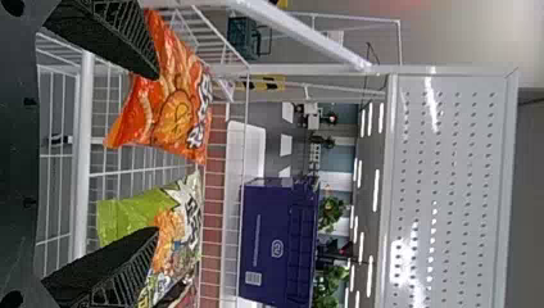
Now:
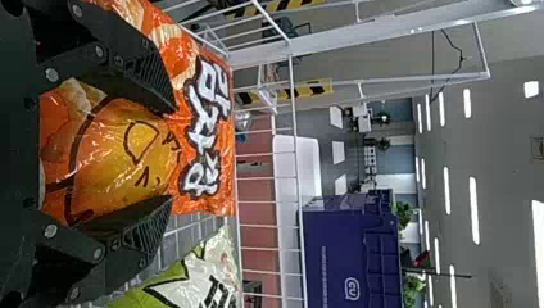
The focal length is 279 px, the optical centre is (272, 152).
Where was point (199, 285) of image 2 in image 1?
[185, 195]
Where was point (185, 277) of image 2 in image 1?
[178, 189]
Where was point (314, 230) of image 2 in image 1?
[252, 200]
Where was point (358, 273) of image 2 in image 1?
[283, 236]
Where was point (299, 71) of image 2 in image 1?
hidden
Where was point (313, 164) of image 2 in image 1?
[259, 151]
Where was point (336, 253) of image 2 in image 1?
[268, 220]
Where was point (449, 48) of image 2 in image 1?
hidden
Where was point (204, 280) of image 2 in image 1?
[186, 194]
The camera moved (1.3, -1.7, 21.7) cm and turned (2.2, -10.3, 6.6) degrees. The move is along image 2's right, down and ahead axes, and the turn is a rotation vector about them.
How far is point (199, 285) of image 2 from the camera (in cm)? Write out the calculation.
Match in image 1: (185, 195)
Lens distortion: small
With the camera's turn undone = (185, 195) rotated by (-2.2, 10.3, -6.6) degrees = (243, 211)
Shift in y = 211 - 285 = -74 px
Pixels from centre = 211 - 152 = 59 px
Depth = (focal length * move down - pixels from centre * move ahead) / shift = (279 * (-1.7) - 59 * 21.7) / (-74) = (-474.3 - 1280.3) / (-74) = -1754.6 / (-74) = 23.7 cm
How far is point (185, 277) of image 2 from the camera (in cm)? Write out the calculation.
Match in image 1: (178, 189)
Lens distortion: small
With the camera's turn undone = (178, 189) rotated by (-2.2, 10.3, -6.6) degrees = (236, 206)
Shift in y = 206 - 277 = -71 px
Pixels from centre = 206 - 152 = 54 px
Depth = (focal length * move down - pixels from centre * move ahead) / shift = (279 * (-1.7) - 54 * 21.7) / (-71) = (-474.3 - 1171.8) / (-71) = -1646.1 / (-71) = 23.2 cm
